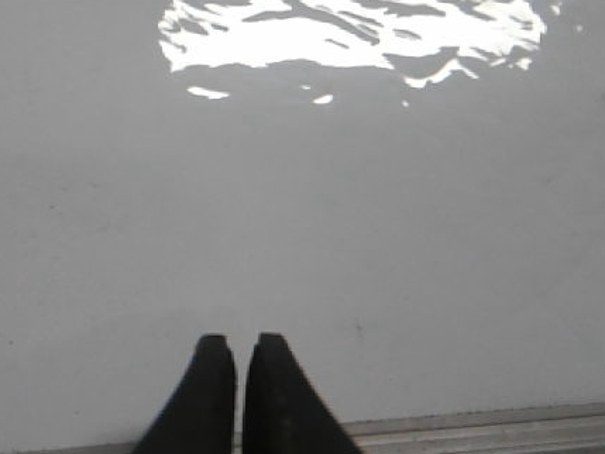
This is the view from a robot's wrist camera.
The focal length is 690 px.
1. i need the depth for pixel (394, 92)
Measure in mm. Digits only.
190
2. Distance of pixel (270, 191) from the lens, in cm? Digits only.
18.1
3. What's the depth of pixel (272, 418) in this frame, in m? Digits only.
0.088
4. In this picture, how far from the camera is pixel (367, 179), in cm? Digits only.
18.6
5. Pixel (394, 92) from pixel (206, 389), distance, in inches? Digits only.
4.7
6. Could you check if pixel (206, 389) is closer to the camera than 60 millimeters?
no
